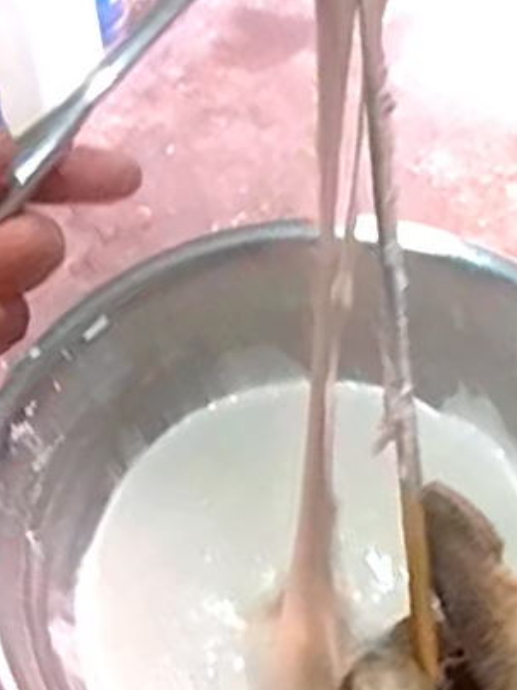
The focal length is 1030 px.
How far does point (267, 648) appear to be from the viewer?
91.3cm

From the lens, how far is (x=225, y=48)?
2506 mm

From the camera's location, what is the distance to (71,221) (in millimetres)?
2058

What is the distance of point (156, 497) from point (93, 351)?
15.8 cm

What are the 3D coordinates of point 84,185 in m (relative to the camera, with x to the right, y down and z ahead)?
(-0.053, -0.049, 0.310)

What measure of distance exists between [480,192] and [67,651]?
152.9 centimetres

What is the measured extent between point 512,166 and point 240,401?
138.2 centimetres

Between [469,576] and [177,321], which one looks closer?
[469,576]

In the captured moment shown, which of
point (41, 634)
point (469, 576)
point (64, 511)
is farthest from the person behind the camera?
point (64, 511)

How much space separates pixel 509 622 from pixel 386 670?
1.42 inches

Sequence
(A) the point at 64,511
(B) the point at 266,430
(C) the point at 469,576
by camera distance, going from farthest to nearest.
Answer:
(B) the point at 266,430
(A) the point at 64,511
(C) the point at 469,576

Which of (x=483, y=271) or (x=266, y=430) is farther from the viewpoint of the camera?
(x=266, y=430)

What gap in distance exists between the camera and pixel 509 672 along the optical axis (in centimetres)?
28.3

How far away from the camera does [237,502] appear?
39.00 inches

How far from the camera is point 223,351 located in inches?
40.53

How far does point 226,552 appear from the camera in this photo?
96.4 cm

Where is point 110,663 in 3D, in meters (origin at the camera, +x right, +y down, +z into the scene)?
(-0.127, 0.269, 0.889)

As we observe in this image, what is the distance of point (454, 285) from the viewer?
0.976 meters

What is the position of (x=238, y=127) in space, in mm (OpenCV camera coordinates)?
(-44, -477, 2230)

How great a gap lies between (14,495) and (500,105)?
1.804 meters

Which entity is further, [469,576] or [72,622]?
[72,622]

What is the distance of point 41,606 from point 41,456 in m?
0.127

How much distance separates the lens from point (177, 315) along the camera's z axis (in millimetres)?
983
